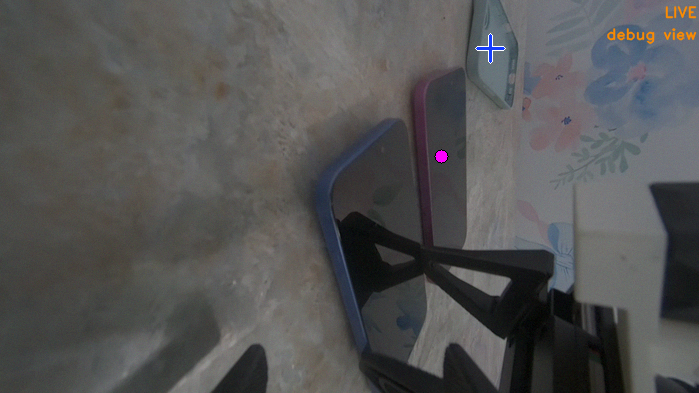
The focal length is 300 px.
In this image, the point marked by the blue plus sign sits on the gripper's right.
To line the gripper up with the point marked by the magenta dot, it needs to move 2.5 inches to the right.
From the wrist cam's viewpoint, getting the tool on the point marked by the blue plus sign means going up.
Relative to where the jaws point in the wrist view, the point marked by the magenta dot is 0.5 inches up.
